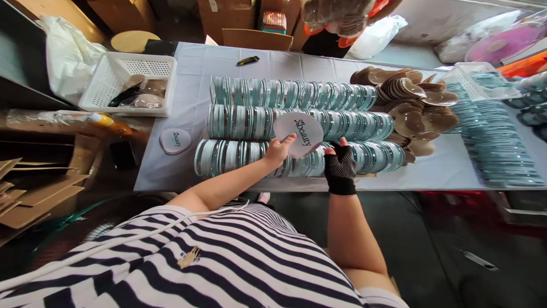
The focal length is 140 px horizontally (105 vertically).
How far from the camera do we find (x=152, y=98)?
0.53 meters

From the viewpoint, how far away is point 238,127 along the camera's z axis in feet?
1.46

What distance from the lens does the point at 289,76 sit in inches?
34.59

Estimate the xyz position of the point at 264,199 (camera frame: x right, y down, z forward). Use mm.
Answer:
(-85, 535, 1273)

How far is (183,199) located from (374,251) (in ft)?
1.27

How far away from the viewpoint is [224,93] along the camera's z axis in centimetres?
47.2

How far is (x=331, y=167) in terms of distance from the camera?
1.053 ft

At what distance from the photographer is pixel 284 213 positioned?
1407 mm

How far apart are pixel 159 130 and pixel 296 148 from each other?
65.0 centimetres

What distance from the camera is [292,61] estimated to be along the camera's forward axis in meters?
0.92

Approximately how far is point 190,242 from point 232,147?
30.0 centimetres

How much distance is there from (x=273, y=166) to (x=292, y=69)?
3.132ft

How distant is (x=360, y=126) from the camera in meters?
0.55

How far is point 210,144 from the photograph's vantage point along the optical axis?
396 mm

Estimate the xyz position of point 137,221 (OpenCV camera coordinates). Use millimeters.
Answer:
(-181, 119, 171)

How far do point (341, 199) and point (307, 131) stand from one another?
22.1 cm

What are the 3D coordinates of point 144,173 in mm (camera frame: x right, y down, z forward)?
(-552, 110, 543)
